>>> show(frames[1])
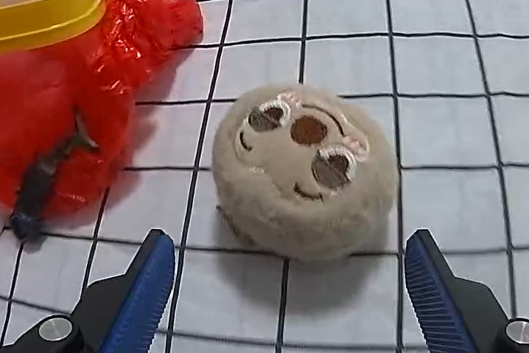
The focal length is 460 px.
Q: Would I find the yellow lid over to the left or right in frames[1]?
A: left
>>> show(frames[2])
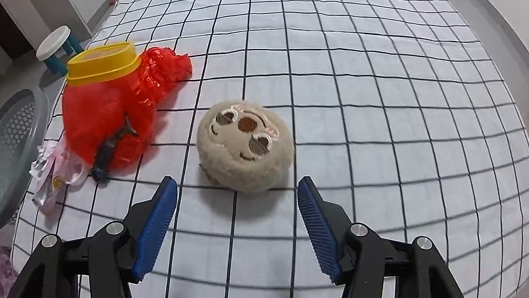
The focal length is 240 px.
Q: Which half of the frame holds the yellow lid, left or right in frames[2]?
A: left
